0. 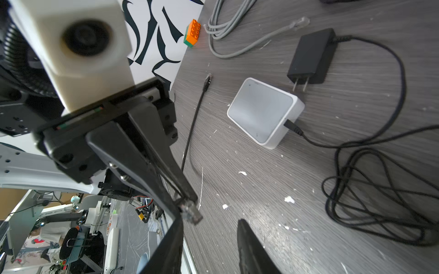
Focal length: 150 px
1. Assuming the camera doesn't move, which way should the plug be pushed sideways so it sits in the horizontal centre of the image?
left
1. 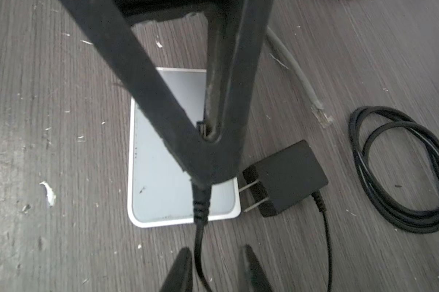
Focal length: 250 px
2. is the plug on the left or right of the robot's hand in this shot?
right
